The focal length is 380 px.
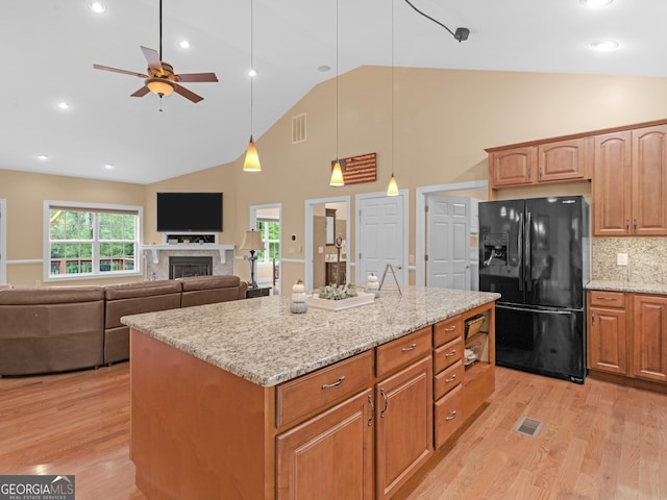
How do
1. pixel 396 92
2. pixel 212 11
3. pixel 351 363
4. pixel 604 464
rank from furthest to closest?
1. pixel 396 92
2. pixel 212 11
3. pixel 604 464
4. pixel 351 363

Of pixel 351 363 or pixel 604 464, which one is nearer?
pixel 351 363

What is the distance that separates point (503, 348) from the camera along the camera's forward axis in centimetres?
391

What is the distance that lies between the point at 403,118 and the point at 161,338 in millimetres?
4691

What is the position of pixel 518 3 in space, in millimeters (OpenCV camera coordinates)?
(1314, -1751, 2684)

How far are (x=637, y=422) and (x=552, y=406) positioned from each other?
539mm

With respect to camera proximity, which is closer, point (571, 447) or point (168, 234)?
point (571, 447)

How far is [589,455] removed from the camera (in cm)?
237

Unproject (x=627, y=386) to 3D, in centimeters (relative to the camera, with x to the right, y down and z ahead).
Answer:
(269, 125, 345)

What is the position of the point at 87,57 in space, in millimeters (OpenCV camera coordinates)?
(-2986, -2330, 4578)

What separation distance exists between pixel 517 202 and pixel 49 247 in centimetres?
851

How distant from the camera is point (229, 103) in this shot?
615 centimetres

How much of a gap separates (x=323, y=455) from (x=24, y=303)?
3562mm

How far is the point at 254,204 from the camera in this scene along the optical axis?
25.4ft

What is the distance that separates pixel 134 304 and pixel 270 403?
329cm

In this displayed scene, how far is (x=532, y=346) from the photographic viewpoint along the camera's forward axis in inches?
146

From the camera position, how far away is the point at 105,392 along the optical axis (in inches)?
130

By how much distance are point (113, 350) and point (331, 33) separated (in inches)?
164

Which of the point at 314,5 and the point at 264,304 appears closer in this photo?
the point at 264,304

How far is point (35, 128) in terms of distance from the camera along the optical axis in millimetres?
5785

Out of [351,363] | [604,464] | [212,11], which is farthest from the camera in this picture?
[212,11]

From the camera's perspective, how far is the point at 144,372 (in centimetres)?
192

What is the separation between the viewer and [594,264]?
3.95m
